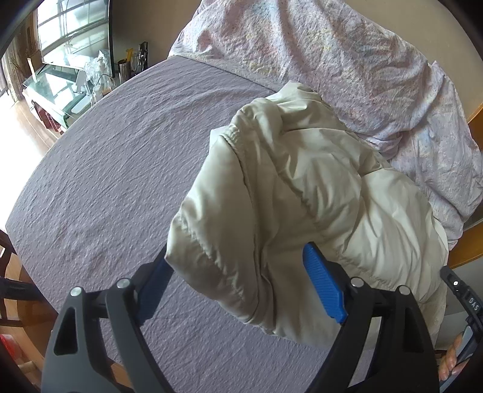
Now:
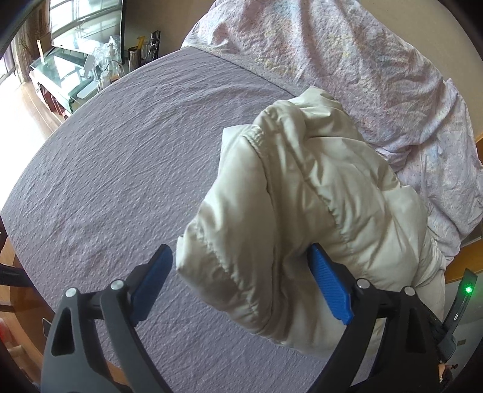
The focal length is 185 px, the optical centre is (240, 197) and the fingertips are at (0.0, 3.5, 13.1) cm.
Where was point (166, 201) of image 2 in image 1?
[160, 202]
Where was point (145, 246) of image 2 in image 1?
[142, 245]
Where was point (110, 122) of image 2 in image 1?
[104, 133]
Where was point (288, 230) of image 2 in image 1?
[265, 219]
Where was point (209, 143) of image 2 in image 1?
[198, 146]
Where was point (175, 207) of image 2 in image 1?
[169, 207]
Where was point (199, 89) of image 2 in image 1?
[186, 95]
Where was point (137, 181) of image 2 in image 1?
[132, 185]
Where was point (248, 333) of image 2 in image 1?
[247, 325]
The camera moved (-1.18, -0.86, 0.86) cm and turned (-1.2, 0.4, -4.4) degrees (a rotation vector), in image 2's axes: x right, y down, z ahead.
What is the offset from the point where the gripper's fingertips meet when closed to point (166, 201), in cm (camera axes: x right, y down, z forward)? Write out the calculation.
Same point in image 1: (160, 202)
Lens distortion: small
Corrected for the turn = (160, 202) rotated by (1.2, -0.4, 4.4) degrees = (158, 192)
Shift in y = 192 - 201 = -9 px, too small to triangulate
Depth ≈ 16.8 cm
Right of the camera ≈ -7.1 cm
Down from the camera ≈ 0.4 cm
Offset = (right, down, depth) - fingertips = (-7.1, 0.4, 16.8) - (0.0, 3.5, 13.1) = (-7.1, -3.1, 3.7) cm
Would closing now pinch that exact spot? no
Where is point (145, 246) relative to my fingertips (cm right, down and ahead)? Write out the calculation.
Same point in image 1: (142, 245)
Lens distortion: significant, but it mostly cancels in the depth
Corrected for the turn = (142, 245) rotated by (1.2, -0.4, 4.4) degrees = (138, 233)
Shift in y = 233 - 246 = -13 px
Pixels from centre = 233 - 197 = 36 px
Depth = (focal length · move down - pixels from centre · move ahead) / shift = (185 · (-0.86) - 36 · 0.86) / (-13) = (-159.1 - 30.96) / (-13) = -190.06 / (-13) = 14.6 cm
Right of the camera ≈ -8.5 cm
Down from the camera ≈ 4.3 cm
Offset = (right, down, depth) - fingertips = (-8.5, 4.3, 14.6) - (0.0, 3.5, 13.1) = (-8.5, 0.8, 1.5) cm
Would closing now pinch that exact spot? no
